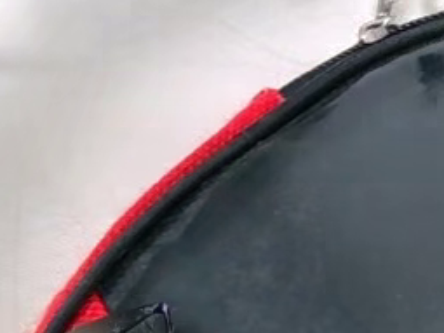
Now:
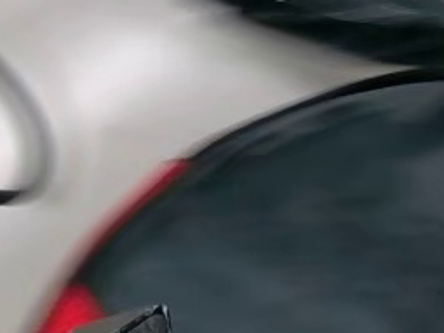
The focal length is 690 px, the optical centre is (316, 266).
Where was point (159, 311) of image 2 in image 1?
on the gripper
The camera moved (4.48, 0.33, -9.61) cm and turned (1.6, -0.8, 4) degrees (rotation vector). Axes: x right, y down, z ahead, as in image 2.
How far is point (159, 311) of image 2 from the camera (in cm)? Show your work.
Match in image 1: it moves with the camera, so can't triangulate
Depth by eye ≈ 10.4 cm
